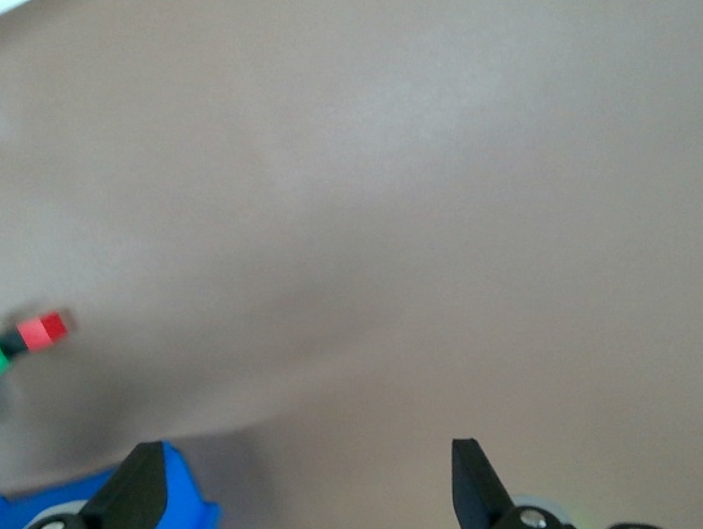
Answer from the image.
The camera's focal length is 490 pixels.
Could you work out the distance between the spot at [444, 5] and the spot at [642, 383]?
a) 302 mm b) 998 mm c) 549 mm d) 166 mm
c
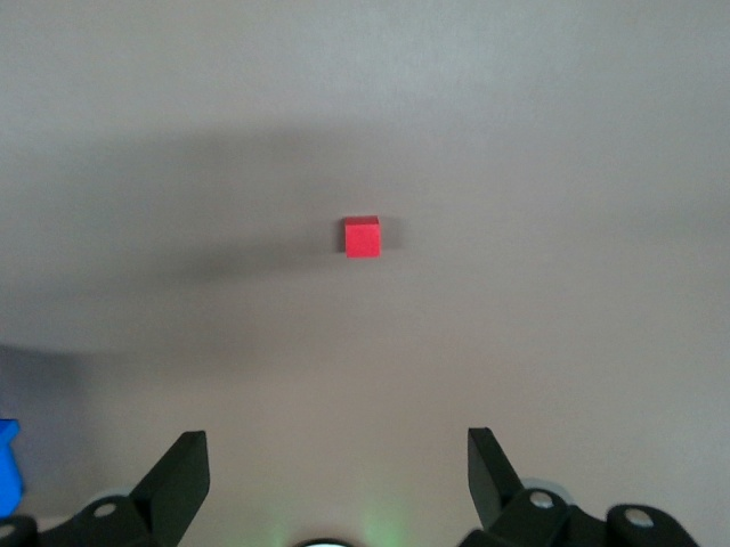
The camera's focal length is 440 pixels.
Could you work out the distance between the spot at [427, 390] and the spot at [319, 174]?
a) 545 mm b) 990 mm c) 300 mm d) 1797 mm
c
